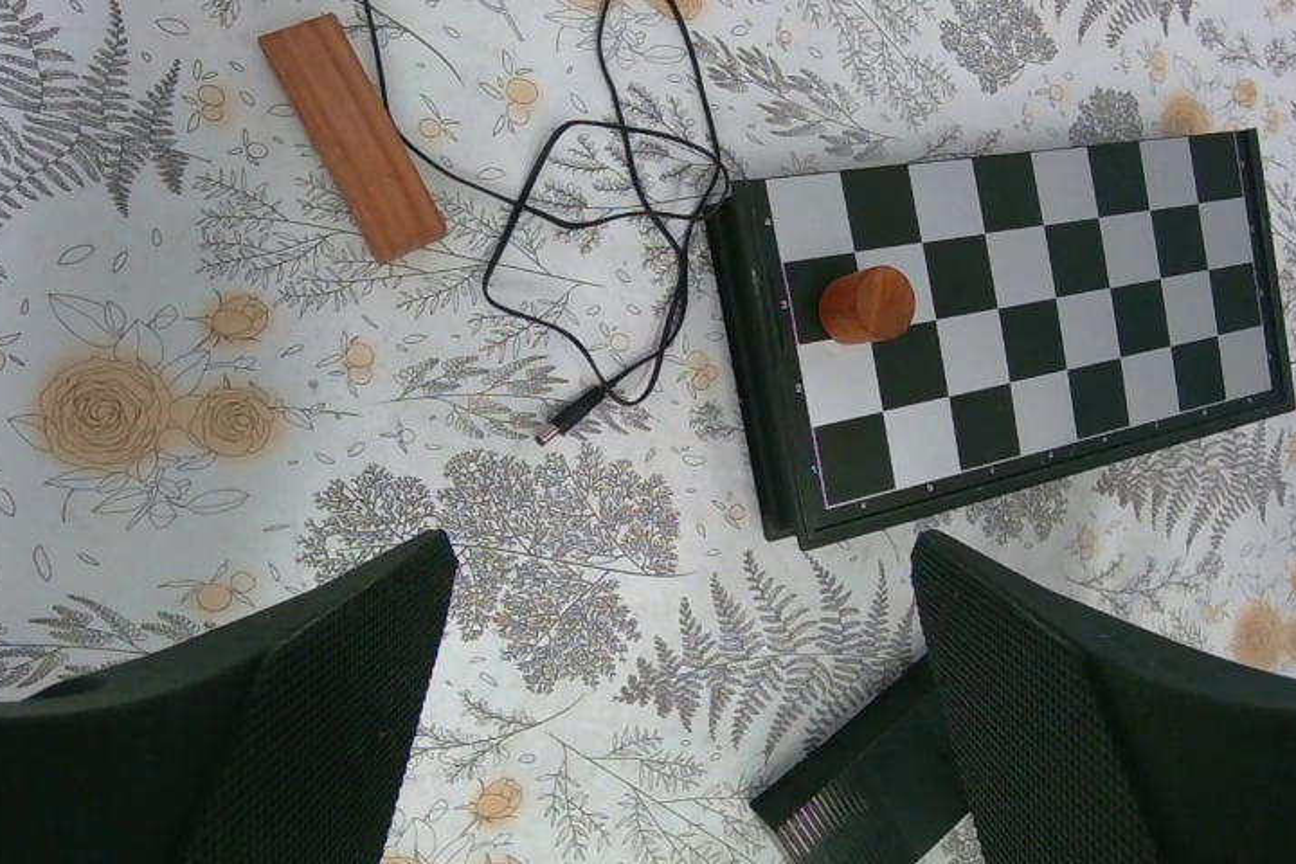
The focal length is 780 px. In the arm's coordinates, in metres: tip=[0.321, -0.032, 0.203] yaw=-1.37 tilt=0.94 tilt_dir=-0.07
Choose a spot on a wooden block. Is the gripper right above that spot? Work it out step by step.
Wooden block: pixel (308, 49)
Going straight down, the gripper lands at: (537, 493)
Offset right in the picture ~ -0.089 m
Offset up in the picture ~ 0.168 m
Picture right, in the arm's axes = (cos(yaw), sin(yaw)) = (cos(-1.37), sin(-1.37)) = (0.199, -0.980)
Picture up, in the arm's axes = (-sin(yaw), cos(yaw)) = (0.980, 0.199)
Move = offset right * picture right + offset up * picture up = -0.089 * (0.199, -0.980) + 0.168 * (0.980, 0.199) = (0.147, 0.121) m
Goal = tip + move = (0.321, -0.032) + (0.147, 0.121) = (0.468, 0.089) m
Length of the move = sqrt(0.147**2 + 0.121**2) = 0.190 m
Lined up (within 0.02 m)? 0.190 >= 0.02, so no
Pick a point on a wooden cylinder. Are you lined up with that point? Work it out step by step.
Wooden cylinder: pixel (870, 297)
Going straight down, the gripper lands at: (537, 493)
Offset right in the picture ~ 0.119 m
Offset up in the picture ~ 0.079 m
Picture right, in the arm's axes = (cos(yaw), sin(yaw)) = (cos(-1.37), sin(-1.37)) = (0.199, -0.980)
Picture up, in the arm's axes = (-sin(yaw), cos(yaw)) = (0.980, 0.199)
Move = offset right * picture right + offset up * picture up = 0.119 * (0.199, -0.980) + 0.079 * (0.980, 0.199) = (0.101, -0.101) m
Goal = tip + move = (0.321, -0.032) + (0.101, -0.101) = (0.422, -0.133) m
Length of the move = sqrt(0.101**2 + (-0.101)**2) = 0.143 m
Lined up (within 0.02 m)? 0.143 >= 0.02, so no
